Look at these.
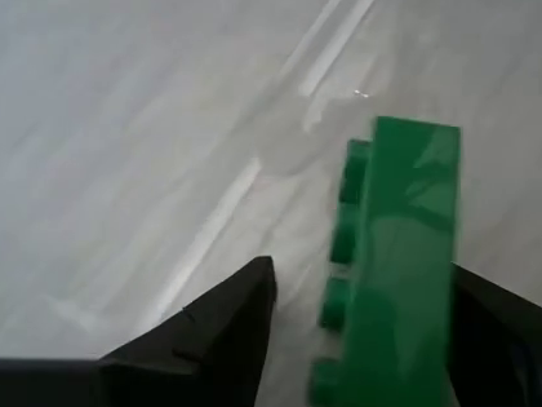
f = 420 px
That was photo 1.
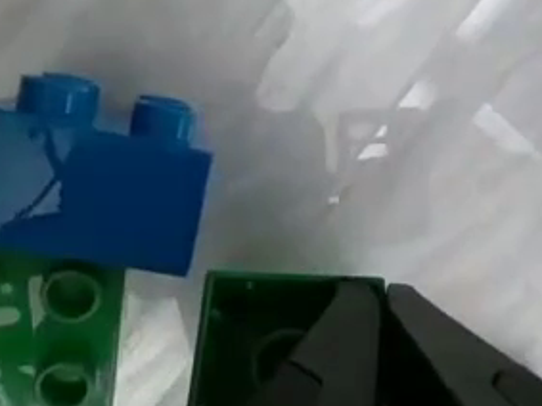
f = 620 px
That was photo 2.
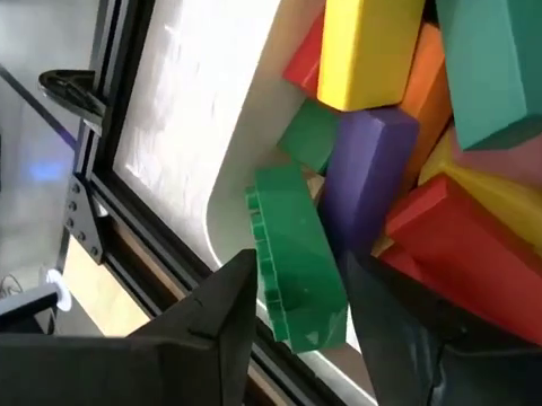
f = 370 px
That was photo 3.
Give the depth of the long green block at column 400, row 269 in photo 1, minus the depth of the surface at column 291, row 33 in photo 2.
-3.7 cm
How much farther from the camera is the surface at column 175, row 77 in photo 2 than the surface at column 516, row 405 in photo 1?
5.5 cm
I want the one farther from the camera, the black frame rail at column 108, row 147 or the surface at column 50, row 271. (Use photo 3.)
the surface at column 50, row 271
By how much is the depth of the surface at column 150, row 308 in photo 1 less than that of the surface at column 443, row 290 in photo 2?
2.5 cm
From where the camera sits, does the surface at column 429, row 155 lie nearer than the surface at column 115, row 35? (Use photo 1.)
yes
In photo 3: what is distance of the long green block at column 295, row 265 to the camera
10.8 cm
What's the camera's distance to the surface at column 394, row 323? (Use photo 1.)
7.8 cm
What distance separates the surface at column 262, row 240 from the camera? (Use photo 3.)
12.1 cm
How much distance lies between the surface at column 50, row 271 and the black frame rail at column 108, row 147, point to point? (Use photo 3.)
251.7 cm
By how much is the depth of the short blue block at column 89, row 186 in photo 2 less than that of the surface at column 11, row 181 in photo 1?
4.0 cm
